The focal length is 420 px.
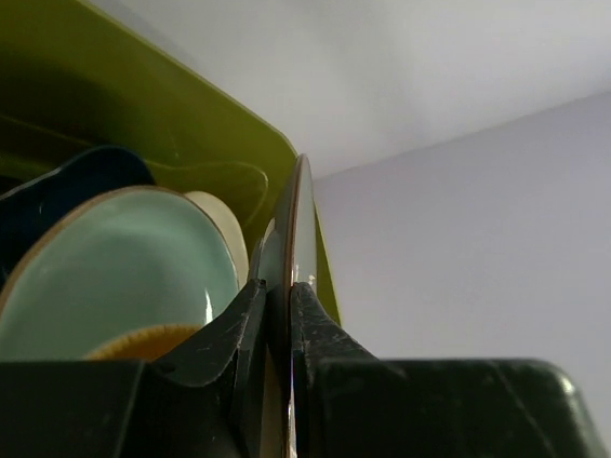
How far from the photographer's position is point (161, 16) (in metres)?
0.355

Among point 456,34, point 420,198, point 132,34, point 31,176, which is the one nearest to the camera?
point 132,34

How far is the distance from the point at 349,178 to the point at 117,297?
0.671 m

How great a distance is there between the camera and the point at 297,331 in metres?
0.095

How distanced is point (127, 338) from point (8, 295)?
0.065 m

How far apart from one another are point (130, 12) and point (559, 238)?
27.48 inches

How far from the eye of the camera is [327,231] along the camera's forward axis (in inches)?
33.76

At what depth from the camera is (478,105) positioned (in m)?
0.664

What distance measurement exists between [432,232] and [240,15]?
537 millimetres

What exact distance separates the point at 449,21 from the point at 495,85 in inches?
8.23

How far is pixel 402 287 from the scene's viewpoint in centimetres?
79.2

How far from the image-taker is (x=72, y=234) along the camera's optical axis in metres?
0.203

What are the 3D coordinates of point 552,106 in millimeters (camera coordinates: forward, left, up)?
(725, -417, 207)

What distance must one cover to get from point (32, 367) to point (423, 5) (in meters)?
0.460

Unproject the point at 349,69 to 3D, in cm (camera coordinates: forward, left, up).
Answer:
(49.7, -5.1, 18.5)

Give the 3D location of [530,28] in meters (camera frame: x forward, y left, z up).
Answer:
(0.487, -0.255, 0.227)

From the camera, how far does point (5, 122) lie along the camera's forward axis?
0.265 m

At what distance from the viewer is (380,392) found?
3.2 cm

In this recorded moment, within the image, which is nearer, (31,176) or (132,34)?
(132,34)

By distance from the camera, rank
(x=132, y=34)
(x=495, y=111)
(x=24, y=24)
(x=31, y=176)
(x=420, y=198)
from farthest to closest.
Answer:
1. (x=420, y=198)
2. (x=495, y=111)
3. (x=31, y=176)
4. (x=132, y=34)
5. (x=24, y=24)

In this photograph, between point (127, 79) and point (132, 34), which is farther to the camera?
point (127, 79)

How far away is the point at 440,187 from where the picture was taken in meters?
0.786

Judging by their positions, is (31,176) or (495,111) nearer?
(31,176)
